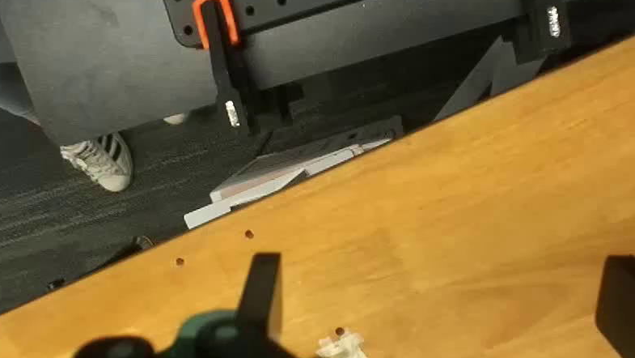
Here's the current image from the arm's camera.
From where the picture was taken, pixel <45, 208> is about 1426 millimetres away.
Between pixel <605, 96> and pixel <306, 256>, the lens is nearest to pixel <605, 96>.
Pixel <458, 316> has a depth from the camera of 558 millimetres.
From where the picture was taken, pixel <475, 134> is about 519 millimetres away.
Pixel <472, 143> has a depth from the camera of 521 millimetres.
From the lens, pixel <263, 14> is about 522 millimetres away.
